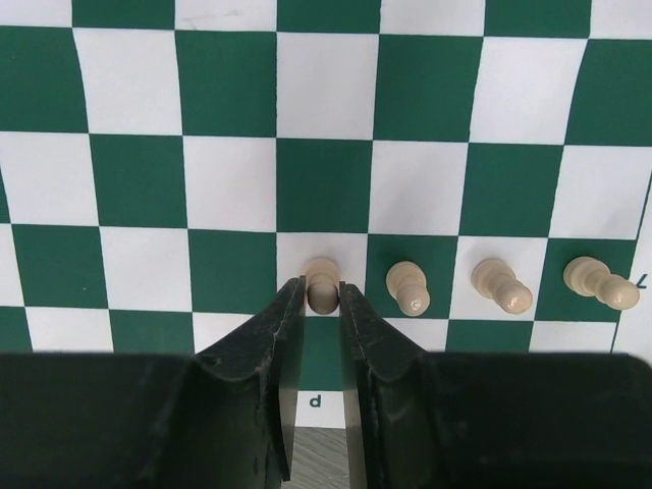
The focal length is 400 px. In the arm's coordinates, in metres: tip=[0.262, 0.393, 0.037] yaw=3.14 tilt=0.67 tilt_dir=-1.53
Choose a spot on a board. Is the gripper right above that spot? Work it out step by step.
Board: pixel (198, 147)
Spot straight below the gripper: (320, 292)
Gap right in the image ≈ -0.047 m
Gap up in the image ≈ 0.053 m
Image right, in the arm's axes = (cos(yaw), sin(yaw)) = (cos(3.14), sin(3.14)) = (-1.000, 0.002)
Image up, in the arm's axes = (-sin(yaw), cos(yaw)) = (-0.002, -1.000)
Move = gap right · image right + gap up · image up = -0.047 · (-1.000, 0.002) + 0.053 · (-0.002, -1.000) = (0.047, -0.053) m
Target = tip + move = (0.262, 0.393) + (0.047, -0.053) = (0.309, 0.340) m
Distance to move = √(0.047² + (-0.053)²) = 0.071 m
Lined up (within 0.02 m)? 0.071 ≥ 0.02, so no
